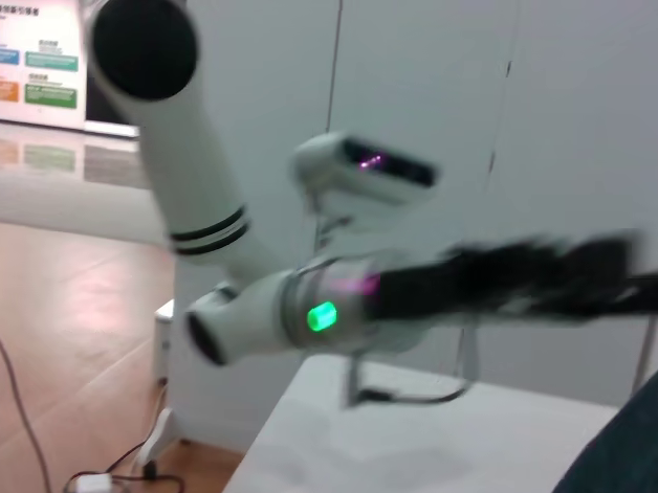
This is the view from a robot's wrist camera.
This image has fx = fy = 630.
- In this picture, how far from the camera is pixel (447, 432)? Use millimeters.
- 623 mm
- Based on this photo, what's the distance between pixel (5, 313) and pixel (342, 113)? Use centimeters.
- 223.0 cm
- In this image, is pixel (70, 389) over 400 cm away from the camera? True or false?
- false
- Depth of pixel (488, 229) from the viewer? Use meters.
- 1.303 m
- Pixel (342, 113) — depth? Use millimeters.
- 1340 mm
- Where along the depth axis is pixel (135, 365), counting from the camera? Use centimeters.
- 258.2 cm
